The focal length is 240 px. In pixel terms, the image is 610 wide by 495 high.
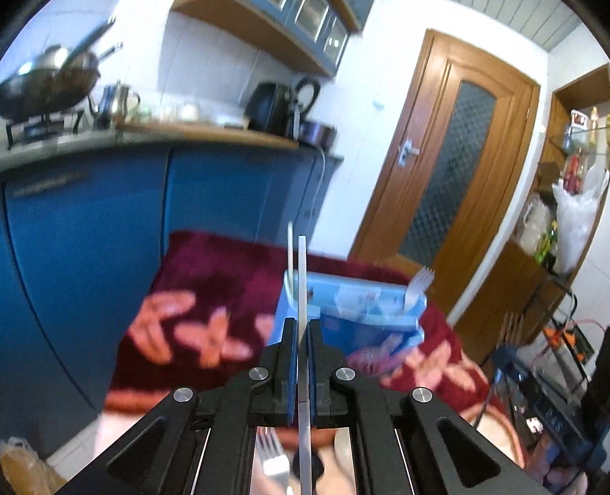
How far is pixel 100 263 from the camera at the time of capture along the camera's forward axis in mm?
383

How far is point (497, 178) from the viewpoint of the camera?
1.12 meters

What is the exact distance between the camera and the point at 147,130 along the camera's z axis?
0.45 meters

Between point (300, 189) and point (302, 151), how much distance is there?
0.24m

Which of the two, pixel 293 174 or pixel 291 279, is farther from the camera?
pixel 293 174

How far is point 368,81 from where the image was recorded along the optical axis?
4.197 feet

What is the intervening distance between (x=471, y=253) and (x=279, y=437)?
159.3cm

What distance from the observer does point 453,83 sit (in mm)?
1043

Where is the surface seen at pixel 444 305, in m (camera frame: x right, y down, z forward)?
(0.984, 0.397, 1.482)

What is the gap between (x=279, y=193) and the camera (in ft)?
3.37

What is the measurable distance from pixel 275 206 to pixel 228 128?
39.3 cm

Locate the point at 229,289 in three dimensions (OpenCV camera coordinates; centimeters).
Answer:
(-11.8, 6.5, 36.8)

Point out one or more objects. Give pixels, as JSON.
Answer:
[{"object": "fork", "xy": [512, 327]}, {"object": "thin white utensil", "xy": [303, 275]}]

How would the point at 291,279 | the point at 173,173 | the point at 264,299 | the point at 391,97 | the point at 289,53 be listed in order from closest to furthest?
the point at 291,279, the point at 264,299, the point at 173,173, the point at 289,53, the point at 391,97

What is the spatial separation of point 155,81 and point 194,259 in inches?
33.01

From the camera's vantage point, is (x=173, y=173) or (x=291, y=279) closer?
(x=291, y=279)

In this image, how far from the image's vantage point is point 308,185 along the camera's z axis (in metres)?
1.28

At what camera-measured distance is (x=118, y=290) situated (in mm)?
452
